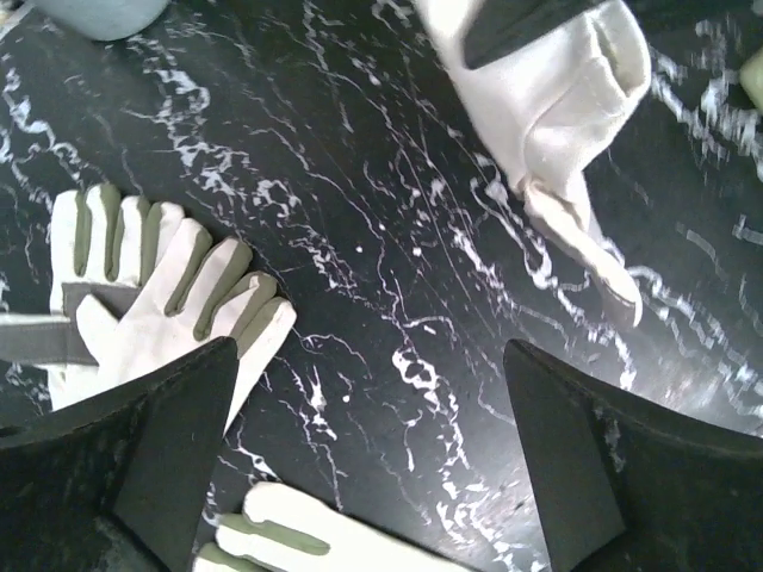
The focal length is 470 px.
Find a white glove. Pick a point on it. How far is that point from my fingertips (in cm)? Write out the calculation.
Where the fingertips would meet: at (370, 348), depth ~ 14.9 cm
White glove: at (110, 238), depth ~ 42.9 cm
Forward = object depth - fingertip depth = 42.9 - 14.9 = 28.0 cm
Right of the fingertips ~ -24.2 cm
Down from the fingertips ~ -6.6 cm
Straight-line distance = sqrt(forward**2 + right**2 + down**2) = sqrt(28.0**2 + (-24.2)**2 + (-6.6)**2) = 37.6 cm
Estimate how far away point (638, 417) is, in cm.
8.3
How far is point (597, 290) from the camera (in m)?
0.36
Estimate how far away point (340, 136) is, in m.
0.40
